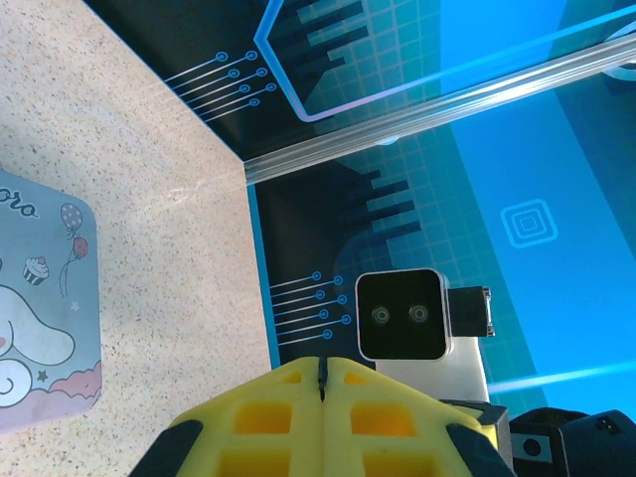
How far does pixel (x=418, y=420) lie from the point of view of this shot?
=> 2.5 inches
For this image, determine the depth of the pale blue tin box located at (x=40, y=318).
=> 7.9 inches
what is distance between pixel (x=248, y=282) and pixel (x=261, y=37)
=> 14.8 inches
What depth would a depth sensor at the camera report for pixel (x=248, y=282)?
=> 25.6 inches
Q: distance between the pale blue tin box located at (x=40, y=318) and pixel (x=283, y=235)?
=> 23.4 inches
